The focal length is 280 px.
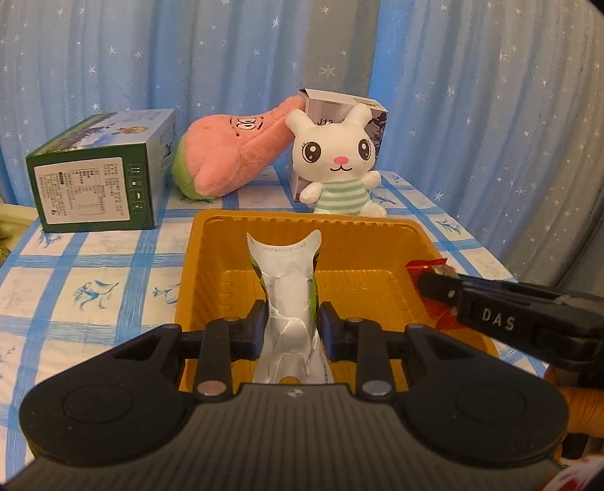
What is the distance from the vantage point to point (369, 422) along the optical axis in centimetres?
4.8

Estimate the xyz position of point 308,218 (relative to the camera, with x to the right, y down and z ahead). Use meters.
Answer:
(0.016, -0.023, 0.317)

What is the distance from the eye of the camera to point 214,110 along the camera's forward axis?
0.63m

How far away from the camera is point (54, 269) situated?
0.27 meters

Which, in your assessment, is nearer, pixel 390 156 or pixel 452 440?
pixel 452 440

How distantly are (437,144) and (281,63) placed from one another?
45.4 centimetres

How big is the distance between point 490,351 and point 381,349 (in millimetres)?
213

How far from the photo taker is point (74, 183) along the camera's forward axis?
0.30 metres

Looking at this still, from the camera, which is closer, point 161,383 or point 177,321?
point 161,383

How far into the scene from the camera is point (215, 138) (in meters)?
0.41

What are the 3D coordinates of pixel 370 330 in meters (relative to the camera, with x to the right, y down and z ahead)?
(0.026, 0.032, 0.091)

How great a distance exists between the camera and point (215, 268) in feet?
0.97

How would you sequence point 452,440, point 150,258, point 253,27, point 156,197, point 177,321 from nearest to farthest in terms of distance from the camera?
1. point 452,440
2. point 177,321
3. point 150,258
4. point 156,197
5. point 253,27

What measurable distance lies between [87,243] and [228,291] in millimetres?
229

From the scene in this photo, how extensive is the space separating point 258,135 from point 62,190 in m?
0.32

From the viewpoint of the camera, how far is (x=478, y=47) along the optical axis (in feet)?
1.62

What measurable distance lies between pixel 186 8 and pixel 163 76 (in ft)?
0.63

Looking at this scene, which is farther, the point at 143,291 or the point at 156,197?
the point at 156,197

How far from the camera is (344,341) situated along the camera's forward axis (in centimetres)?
9.4

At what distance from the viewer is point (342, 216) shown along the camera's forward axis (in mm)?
329

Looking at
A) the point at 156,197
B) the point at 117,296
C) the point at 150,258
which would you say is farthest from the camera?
the point at 156,197

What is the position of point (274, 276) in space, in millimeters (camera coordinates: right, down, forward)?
(-12, 21, 160)

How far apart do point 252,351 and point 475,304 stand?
4.61 inches
